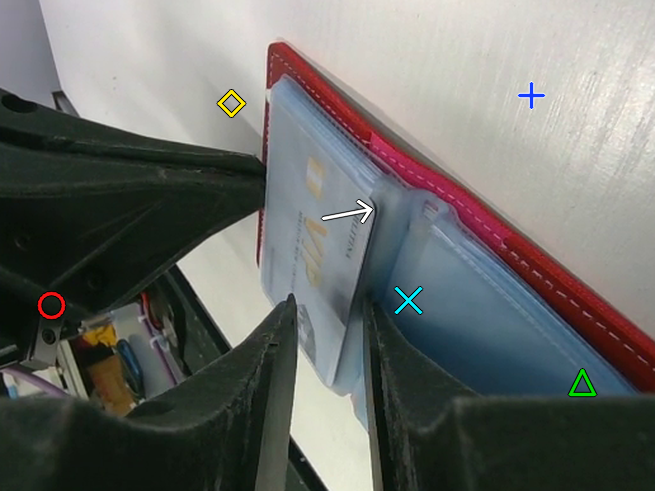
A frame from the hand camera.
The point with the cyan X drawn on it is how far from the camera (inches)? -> 5.1 in
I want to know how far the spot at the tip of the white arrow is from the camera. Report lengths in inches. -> 4.8 in
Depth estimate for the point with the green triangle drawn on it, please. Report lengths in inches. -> 3.6 in
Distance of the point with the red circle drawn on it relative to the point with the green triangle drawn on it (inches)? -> 6.5 in
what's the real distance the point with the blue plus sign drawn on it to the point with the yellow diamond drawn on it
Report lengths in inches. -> 5.5 in
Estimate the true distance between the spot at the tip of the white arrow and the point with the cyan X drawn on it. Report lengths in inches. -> 1.0 in
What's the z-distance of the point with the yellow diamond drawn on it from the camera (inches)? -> 8.0 in
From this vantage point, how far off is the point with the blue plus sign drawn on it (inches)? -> 3.6 in
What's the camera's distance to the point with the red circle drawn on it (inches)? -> 6.9 in
